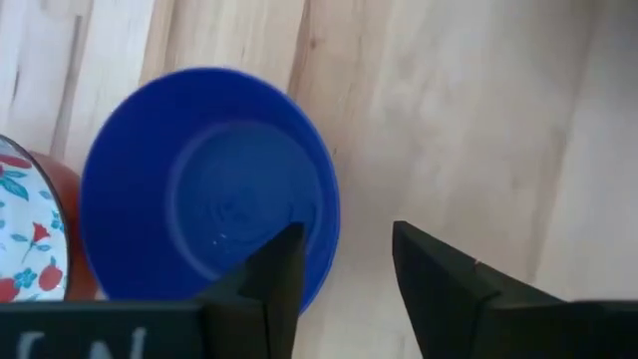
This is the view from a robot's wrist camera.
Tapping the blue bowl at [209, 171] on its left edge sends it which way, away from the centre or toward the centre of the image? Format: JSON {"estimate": "toward the centre"}
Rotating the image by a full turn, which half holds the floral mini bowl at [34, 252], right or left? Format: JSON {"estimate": "left"}
